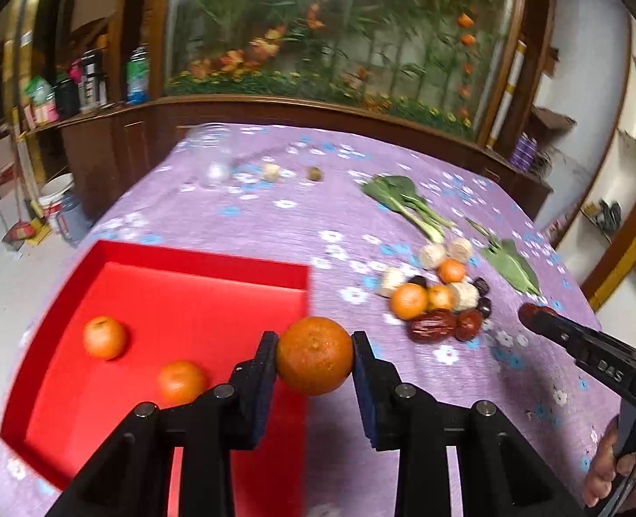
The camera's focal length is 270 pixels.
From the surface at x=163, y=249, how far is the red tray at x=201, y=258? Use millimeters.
roughly 41 mm
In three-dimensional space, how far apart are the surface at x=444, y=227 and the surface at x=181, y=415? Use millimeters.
roughly 426 mm
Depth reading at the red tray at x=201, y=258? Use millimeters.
roughly 235 mm
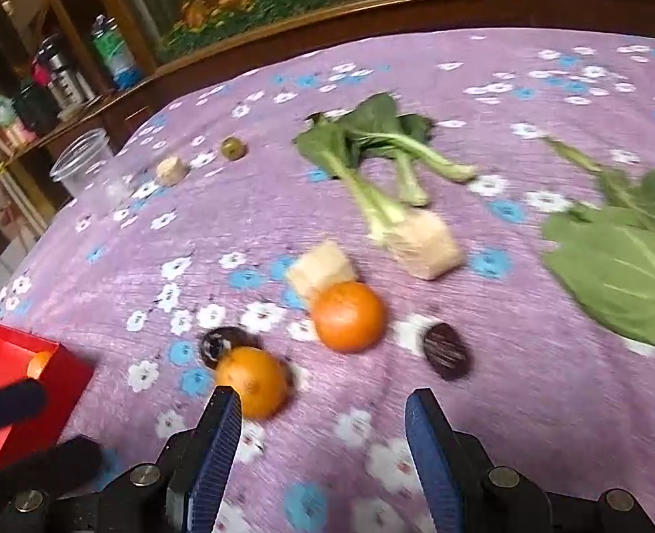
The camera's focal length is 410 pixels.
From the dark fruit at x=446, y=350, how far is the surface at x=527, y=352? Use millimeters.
roughly 39 mm
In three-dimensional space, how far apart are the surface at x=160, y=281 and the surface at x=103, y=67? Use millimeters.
roughly 1485 mm
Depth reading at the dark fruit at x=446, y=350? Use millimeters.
roughly 164 mm
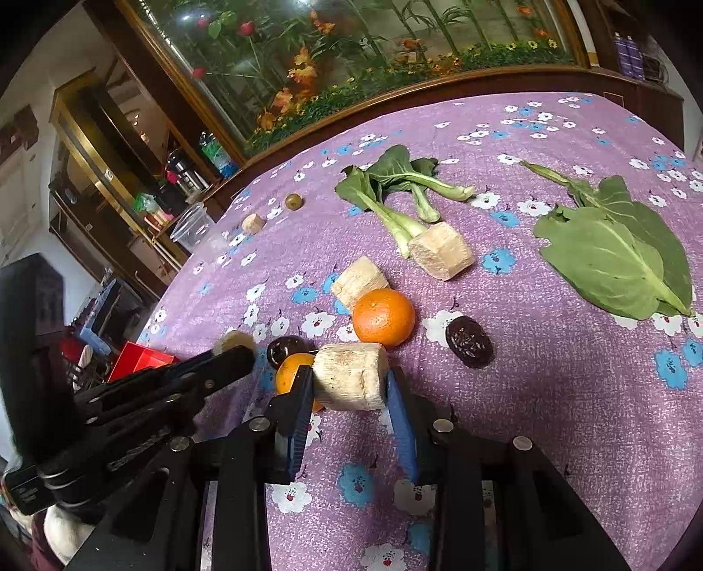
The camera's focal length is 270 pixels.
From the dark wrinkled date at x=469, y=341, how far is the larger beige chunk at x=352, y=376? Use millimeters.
roughly 56 mm
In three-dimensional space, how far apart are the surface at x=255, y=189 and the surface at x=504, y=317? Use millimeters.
roughly 570 mm
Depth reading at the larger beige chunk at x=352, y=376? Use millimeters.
roughly 114 mm
